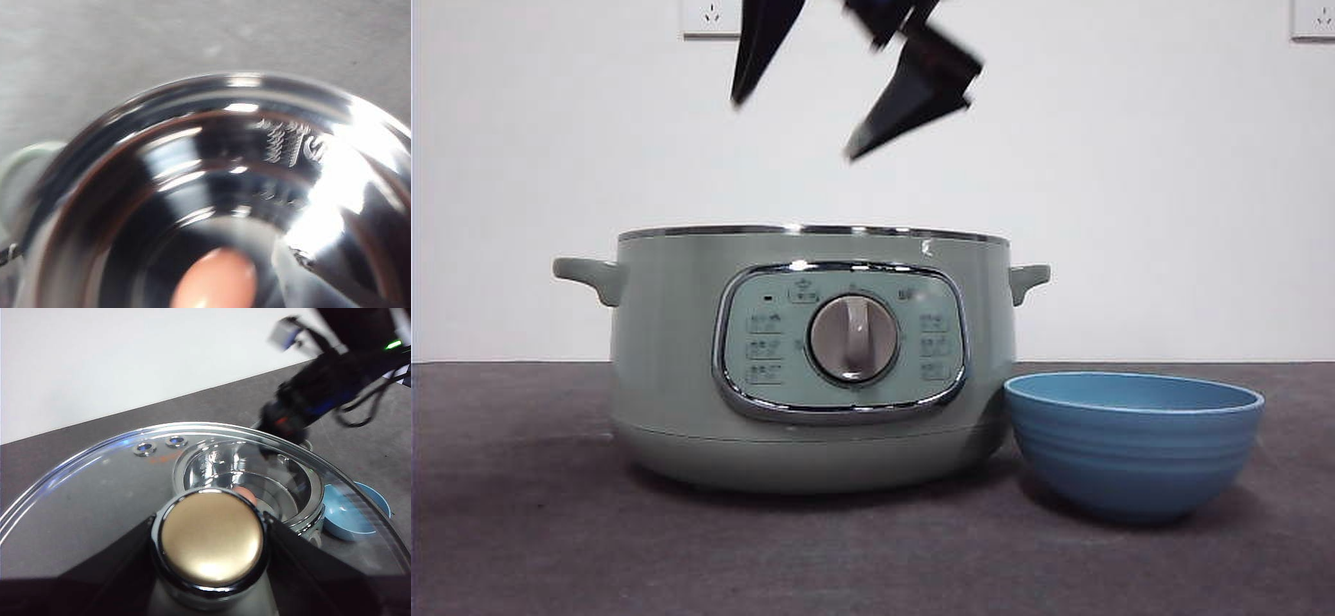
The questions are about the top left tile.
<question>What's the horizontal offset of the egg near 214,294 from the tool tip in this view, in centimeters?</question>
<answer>right by 3.6 cm</answer>
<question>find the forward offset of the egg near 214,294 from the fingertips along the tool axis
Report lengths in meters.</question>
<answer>0.076 m</answer>
